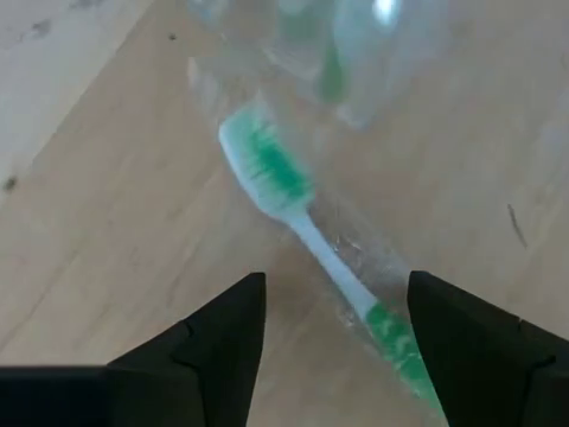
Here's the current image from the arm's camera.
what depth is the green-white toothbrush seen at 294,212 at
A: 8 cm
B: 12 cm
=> B
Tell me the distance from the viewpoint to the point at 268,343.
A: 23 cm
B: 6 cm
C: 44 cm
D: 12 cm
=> D
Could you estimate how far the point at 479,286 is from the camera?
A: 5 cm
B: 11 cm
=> B
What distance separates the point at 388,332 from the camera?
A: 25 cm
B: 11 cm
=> B
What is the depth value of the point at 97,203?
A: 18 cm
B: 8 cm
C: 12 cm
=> C
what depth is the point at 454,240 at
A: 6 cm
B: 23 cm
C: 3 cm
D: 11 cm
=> D
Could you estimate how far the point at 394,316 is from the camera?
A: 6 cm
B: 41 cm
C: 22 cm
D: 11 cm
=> D
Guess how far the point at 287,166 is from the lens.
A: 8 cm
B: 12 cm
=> B
